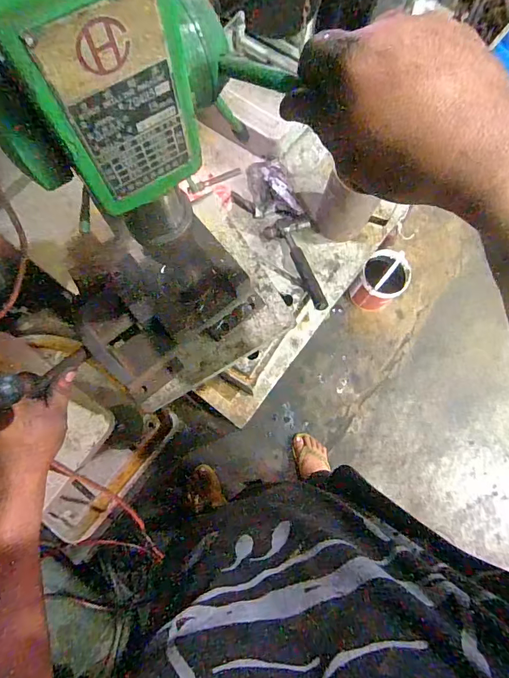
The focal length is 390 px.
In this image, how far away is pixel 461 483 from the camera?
1.491 meters

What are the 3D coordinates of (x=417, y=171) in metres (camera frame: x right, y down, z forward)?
(0.084, -0.087, 0.203)

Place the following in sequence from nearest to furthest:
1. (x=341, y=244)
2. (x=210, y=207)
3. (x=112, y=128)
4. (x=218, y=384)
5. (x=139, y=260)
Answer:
(x=112, y=128) < (x=139, y=260) < (x=210, y=207) < (x=218, y=384) < (x=341, y=244)

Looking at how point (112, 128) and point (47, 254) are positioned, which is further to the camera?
point (47, 254)

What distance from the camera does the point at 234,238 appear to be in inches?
22.54

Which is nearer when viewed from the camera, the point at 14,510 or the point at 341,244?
the point at 14,510

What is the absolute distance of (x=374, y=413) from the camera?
1529 millimetres

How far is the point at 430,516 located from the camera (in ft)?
4.650

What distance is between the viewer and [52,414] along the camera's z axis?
46.6cm

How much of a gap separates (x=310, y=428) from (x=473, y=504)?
0.673 metres

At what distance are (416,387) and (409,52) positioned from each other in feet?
5.009

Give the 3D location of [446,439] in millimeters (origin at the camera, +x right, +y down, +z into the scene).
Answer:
(748, 394, 1527)

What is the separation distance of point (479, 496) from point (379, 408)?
1.596ft

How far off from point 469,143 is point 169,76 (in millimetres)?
156

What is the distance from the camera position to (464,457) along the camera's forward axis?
1510 millimetres

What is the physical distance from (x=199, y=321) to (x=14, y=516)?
30.1 centimetres

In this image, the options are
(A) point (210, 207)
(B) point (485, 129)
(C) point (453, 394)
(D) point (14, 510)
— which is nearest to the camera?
(B) point (485, 129)

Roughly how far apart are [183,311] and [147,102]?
1.060 feet

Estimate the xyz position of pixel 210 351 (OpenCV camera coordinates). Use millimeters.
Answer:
(-60, 17, 535)

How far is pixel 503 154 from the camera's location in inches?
7.24

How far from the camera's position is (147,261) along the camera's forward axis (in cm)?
50.1

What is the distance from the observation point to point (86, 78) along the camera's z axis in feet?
0.609
